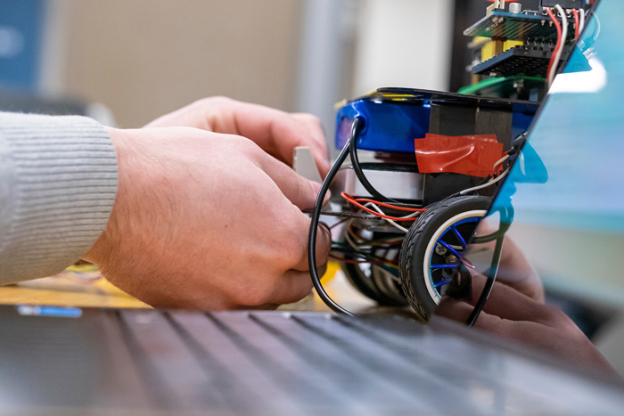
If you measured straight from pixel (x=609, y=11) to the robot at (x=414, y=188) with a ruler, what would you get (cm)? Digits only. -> 12.3
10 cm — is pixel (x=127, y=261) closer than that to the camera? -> nope
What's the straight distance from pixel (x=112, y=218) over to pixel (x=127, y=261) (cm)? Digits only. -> 2.4
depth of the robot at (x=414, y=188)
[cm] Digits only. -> 32.7
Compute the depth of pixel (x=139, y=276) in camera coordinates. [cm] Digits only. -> 29.4
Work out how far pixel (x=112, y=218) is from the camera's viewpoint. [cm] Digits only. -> 27.3
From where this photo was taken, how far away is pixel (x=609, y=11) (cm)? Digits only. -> 25.1
